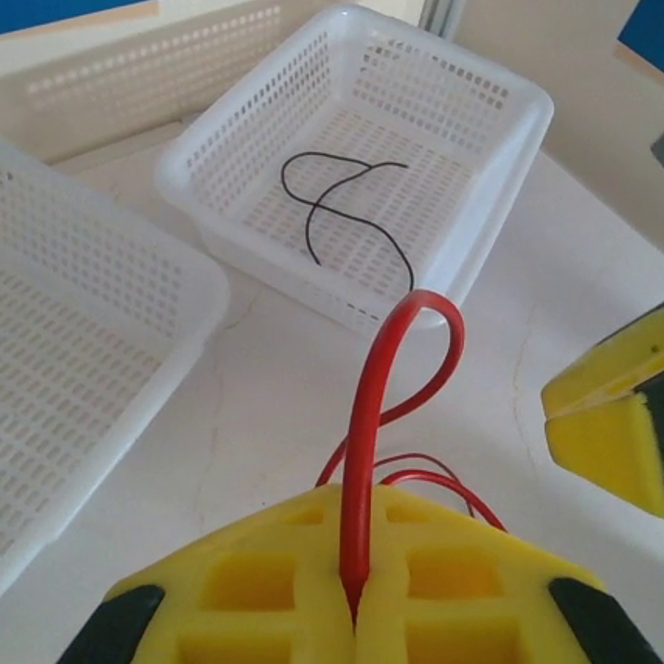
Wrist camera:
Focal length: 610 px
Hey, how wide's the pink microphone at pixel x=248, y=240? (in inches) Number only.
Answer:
no pink microphone visible
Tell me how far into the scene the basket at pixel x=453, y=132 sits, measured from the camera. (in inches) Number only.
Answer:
27.1
